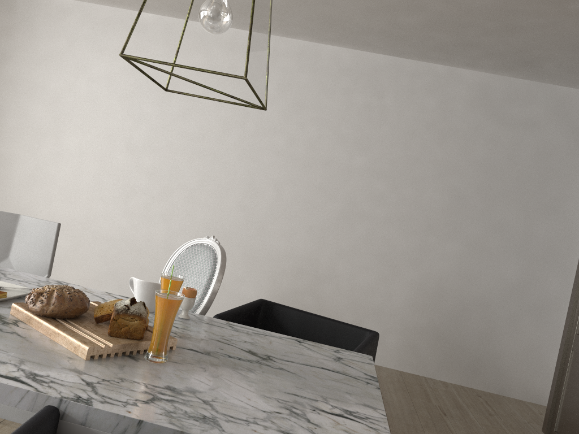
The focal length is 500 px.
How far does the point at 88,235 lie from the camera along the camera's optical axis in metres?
4.14

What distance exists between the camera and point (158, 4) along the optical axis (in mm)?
3874

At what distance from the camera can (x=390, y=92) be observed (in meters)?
3.91

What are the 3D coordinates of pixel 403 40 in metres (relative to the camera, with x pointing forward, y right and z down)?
(3.55, 0.81, -1.25)

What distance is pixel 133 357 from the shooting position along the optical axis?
1184 millimetres

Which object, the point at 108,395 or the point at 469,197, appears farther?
the point at 469,197

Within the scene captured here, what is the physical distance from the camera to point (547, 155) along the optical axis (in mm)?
3776

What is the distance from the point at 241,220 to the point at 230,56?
1321 millimetres

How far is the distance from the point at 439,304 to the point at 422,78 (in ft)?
5.75

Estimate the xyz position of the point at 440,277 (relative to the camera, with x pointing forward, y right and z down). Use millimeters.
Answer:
(3839, 1154, 461)

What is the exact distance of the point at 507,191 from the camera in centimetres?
380

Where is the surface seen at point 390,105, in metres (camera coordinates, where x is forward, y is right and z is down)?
(3.91, 0.79, -0.87)

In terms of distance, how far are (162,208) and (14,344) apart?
3.03 meters

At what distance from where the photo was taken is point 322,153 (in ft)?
13.0

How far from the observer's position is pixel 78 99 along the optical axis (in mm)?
4172

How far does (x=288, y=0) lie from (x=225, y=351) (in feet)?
8.66

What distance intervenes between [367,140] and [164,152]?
64.3 inches

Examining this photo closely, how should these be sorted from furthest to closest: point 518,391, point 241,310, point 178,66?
1. point 518,391
2. point 241,310
3. point 178,66

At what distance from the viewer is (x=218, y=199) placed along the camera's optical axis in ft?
13.2

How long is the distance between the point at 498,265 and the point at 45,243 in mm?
3109

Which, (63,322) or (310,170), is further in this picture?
(310,170)

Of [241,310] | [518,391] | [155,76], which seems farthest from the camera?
[155,76]

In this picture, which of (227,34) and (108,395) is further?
(227,34)
